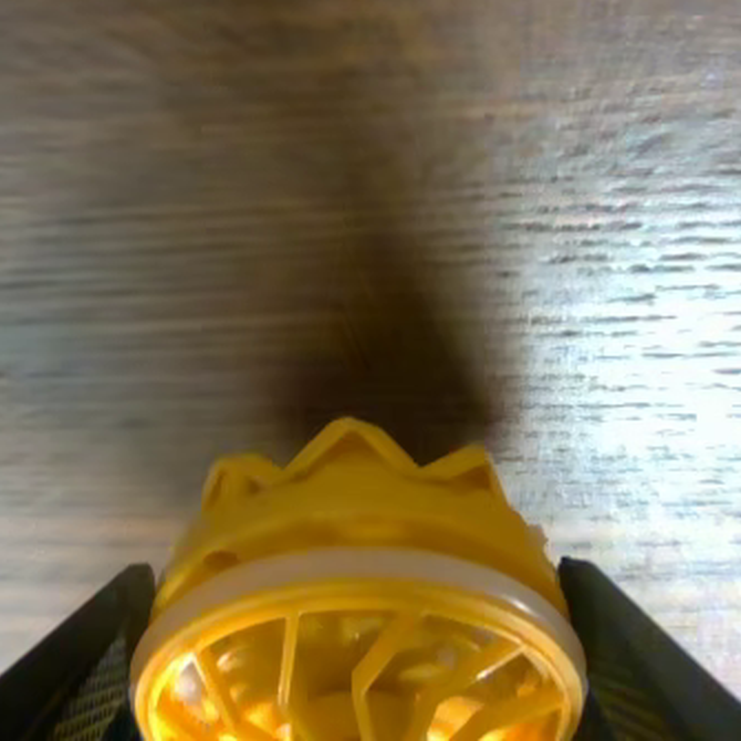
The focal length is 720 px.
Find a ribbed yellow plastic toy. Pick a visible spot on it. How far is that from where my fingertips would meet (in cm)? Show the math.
Where the fingertips would meet: at (335, 604), depth ~ 9.5 cm
Ribbed yellow plastic toy: at (359, 611), depth ~ 7.2 cm
Ahead = object depth - fingertip depth = 7.2 - 9.5 = -2.3 cm
Right of the fingertips ~ 0.3 cm
Down from the fingertips ~ -0.8 cm
Distance = sqrt(ahead**2 + right**2 + down**2) = sqrt((-2.3)**2 + 0.3**2 + (-0.8)**2) = 2.5 cm
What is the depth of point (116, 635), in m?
0.076
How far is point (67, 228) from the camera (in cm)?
8.6
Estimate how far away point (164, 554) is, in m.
0.123
